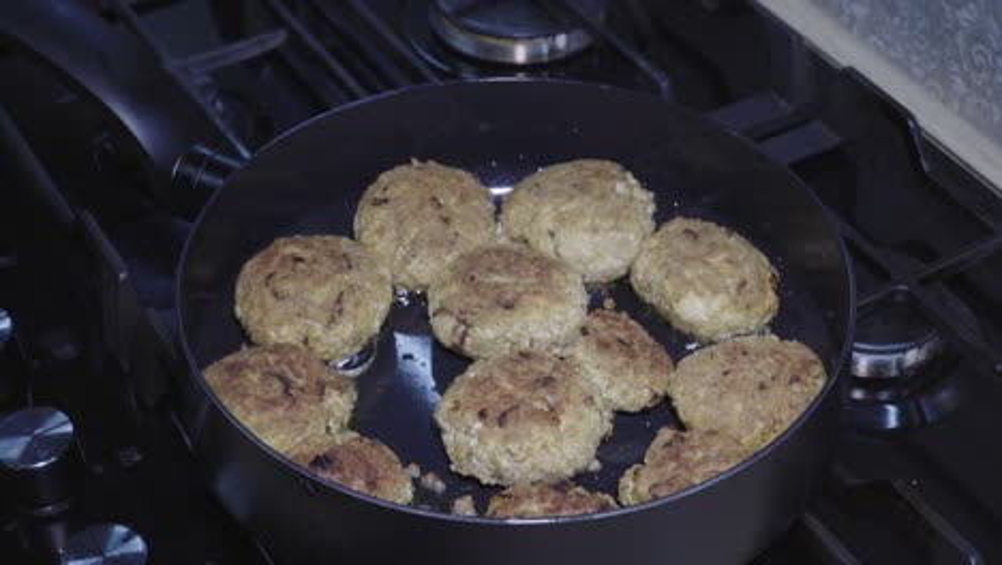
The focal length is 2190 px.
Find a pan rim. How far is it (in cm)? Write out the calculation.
Pixel: (534, 521)
Opposite edges: (174, 296), (855, 328)
Apparent span = √((855 − 174)² + (328 − 296)²) = 682 px
True span ≈ 26.8 cm
Depth = focal length × true span ÷ apparent span = 2190 × 26.8 ÷ 682 = 86.1 cm
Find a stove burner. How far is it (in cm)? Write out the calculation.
Pixel: (902, 369)
Opposite edges: (893, 294), (908, 426)
Apparent span = √((908 − 893)² + (426 − 294)²) = 133 px
True span ≈ 5.9 cm
Depth = focal length × true span ÷ apparent span = 2190 × 5.9 ÷ 133 = 97.2 cm
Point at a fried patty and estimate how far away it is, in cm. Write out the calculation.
Pixel: (521, 420)
Opposite edges: (437, 422), (611, 418)
Apparent span = √((611 − 437)² + (422 − 418)²) = 174 px
True span ≈ 7.3 cm
Depth = focal length × true span ÷ apparent span = 2190 × 7.3 ÷ 174 = 91.9 cm
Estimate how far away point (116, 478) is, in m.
0.937
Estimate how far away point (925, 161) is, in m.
1.027
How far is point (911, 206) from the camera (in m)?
1.046
